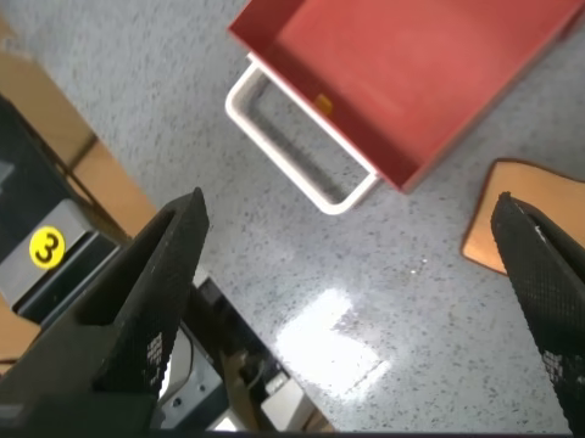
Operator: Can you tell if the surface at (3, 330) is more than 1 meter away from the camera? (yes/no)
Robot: Yes
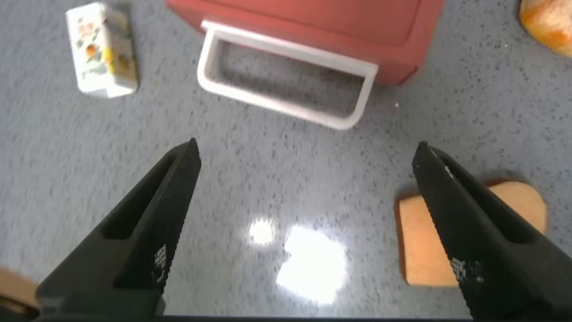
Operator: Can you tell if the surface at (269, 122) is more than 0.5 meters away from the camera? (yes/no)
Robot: No
